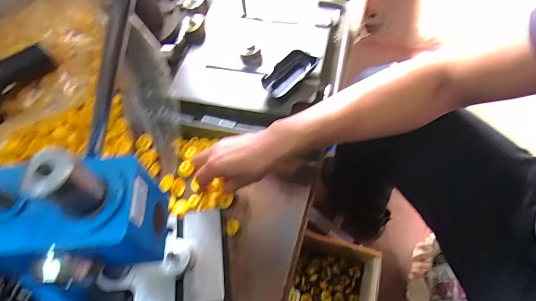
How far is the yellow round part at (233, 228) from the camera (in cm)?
47.8
